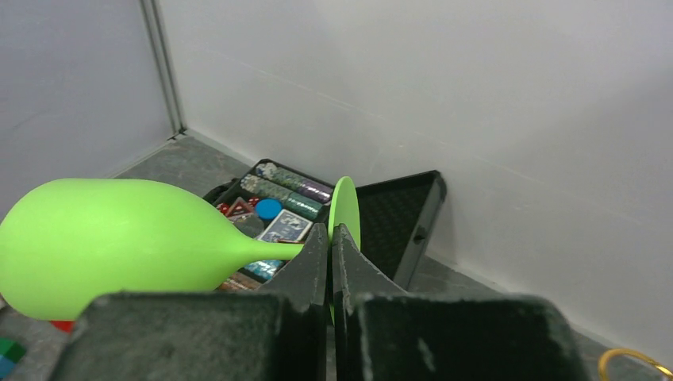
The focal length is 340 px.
Question: Of pixel (339, 265) and pixel (632, 180), which one is farther from the camera? Use a full sentence.
Answer: Looking at pixel (632, 180) and pixel (339, 265), the one further back is pixel (632, 180).

Question: Give me the depth of pixel (216, 40). Use a full sentence.
Answer: Judging by eye, pixel (216, 40) is 0.714m from the camera.

Question: What distance separates pixel (198, 133) from pixel (216, 40)? Use a full sentence.
Answer: Measured point to point, pixel (198, 133) and pixel (216, 40) are 0.285m apart.

Question: what is distance of pixel (198, 133) to the camera
Use a full sentence.
Answer: The distance between the lens and pixel (198, 133) is 0.917m.

Question: Which lies at a shorter distance from the camera: pixel (559, 327) or pixel (339, 279)? Use a full sentence.
Answer: Of pixel (339, 279) and pixel (559, 327), the one nearer the lens is pixel (559, 327).

Question: Estimate depth: pixel (405, 248). Use a full sentence.
Answer: The distance between the lens and pixel (405, 248) is 0.470m.

Question: Work out how far pixel (559, 327) is from pixel (632, 180). Use a full sentence.
Answer: Going straight from pixel (559, 327) to pixel (632, 180) covers 0.576m.

